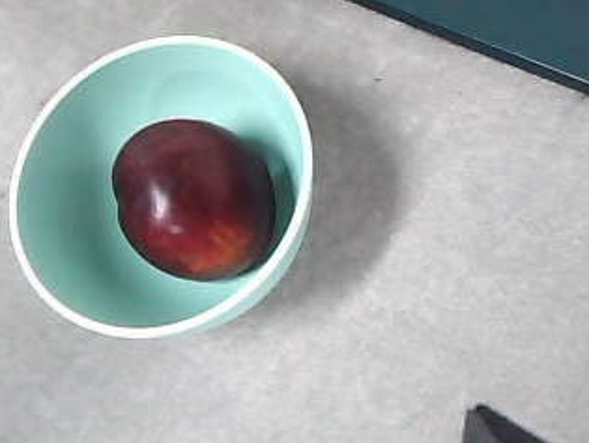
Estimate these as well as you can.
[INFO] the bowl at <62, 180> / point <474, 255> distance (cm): 16.5
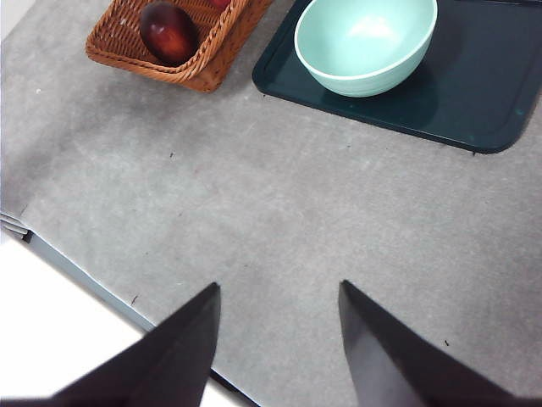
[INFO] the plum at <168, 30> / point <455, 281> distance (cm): 37.8
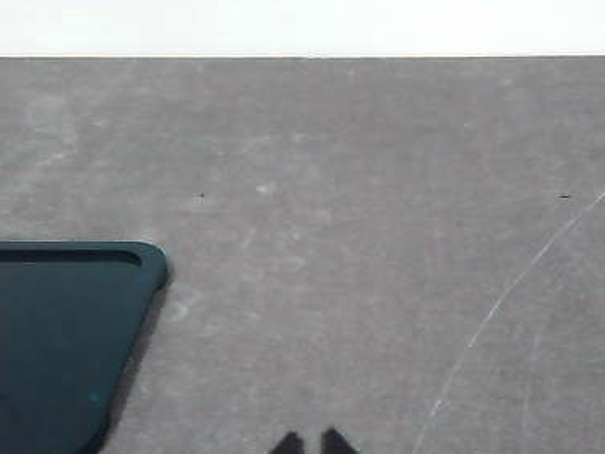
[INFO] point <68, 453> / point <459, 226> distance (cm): 24.9
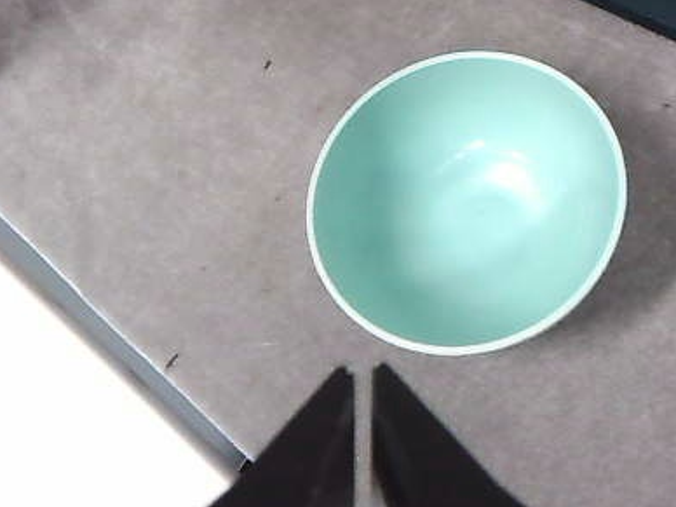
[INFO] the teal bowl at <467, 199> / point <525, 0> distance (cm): 10.4
